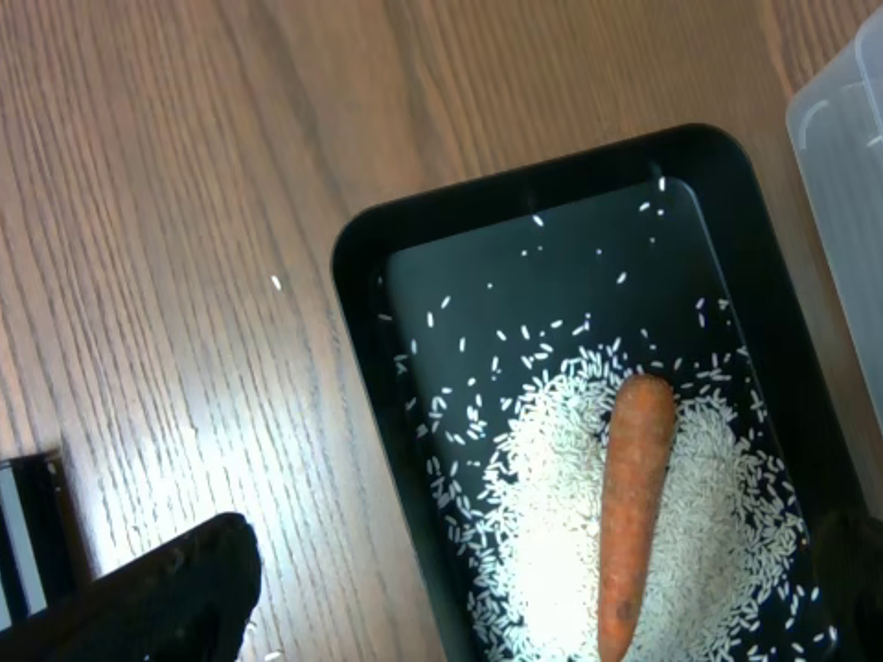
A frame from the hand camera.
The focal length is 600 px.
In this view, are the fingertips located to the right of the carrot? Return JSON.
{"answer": false}
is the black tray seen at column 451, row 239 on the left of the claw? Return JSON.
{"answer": true}
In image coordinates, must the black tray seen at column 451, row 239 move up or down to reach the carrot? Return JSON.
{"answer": "down"}
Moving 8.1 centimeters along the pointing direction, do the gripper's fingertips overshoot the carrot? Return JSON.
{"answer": false}
